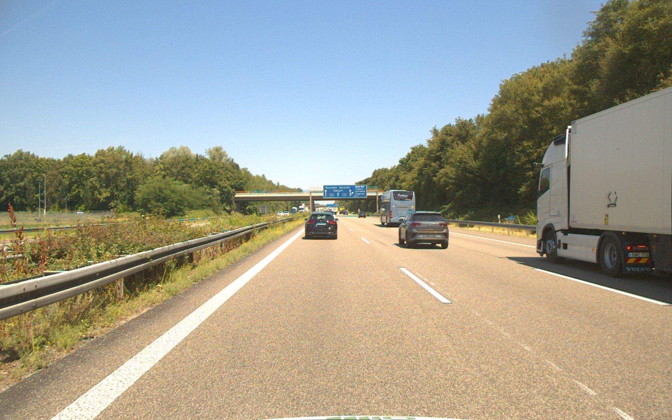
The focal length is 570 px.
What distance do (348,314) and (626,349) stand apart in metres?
3.73

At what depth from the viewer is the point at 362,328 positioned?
7.34 meters

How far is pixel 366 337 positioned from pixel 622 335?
10.8ft

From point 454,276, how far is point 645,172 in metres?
4.74

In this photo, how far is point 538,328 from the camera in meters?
7.57

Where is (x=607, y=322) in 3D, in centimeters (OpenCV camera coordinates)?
(373, 155, 792)

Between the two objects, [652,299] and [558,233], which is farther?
[558,233]

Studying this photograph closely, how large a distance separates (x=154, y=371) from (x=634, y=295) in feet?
29.3

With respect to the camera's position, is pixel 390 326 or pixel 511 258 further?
pixel 511 258

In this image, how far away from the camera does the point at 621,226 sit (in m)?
13.4

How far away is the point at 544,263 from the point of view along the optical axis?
1733 cm

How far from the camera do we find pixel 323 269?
14.9 metres

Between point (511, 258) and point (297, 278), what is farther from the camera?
point (511, 258)

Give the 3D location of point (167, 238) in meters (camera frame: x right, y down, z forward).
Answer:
(-3.64, 0.64, 11.81)

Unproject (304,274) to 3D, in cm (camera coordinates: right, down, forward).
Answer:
(-90, 157, 1377)

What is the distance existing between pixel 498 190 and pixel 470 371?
5683cm

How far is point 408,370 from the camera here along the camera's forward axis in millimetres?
5494

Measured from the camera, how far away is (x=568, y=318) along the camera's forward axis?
823 cm

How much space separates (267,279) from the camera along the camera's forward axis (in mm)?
12712

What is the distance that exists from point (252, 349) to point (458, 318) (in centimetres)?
334

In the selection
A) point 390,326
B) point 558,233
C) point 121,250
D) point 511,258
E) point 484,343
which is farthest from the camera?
point 511,258

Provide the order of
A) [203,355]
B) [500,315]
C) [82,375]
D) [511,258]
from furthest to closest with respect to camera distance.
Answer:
[511,258] > [500,315] > [203,355] > [82,375]

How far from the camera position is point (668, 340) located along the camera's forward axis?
693cm
